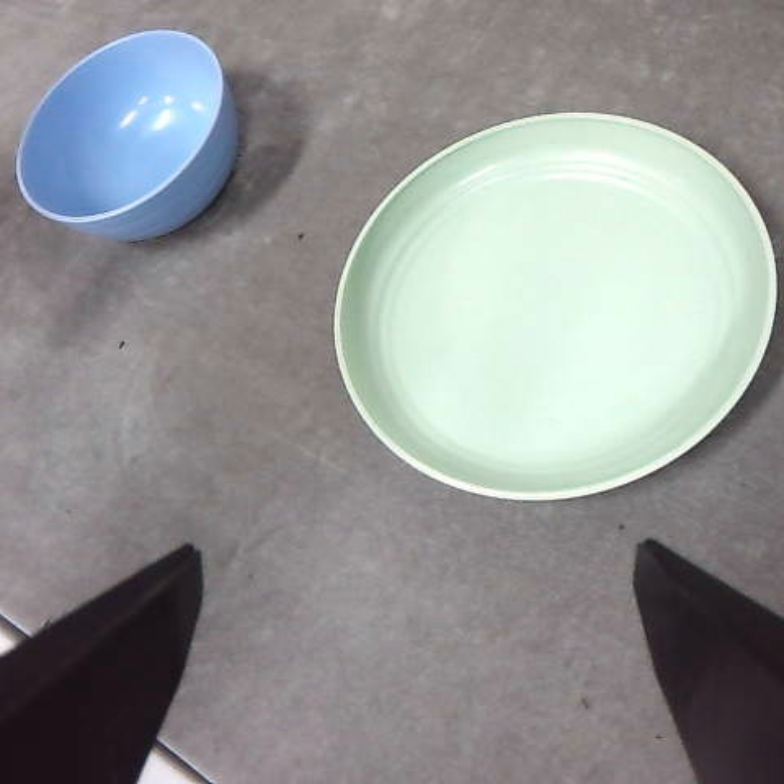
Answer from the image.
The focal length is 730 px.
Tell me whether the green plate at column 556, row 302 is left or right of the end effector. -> My answer: right.
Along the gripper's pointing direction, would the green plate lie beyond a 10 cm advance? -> yes
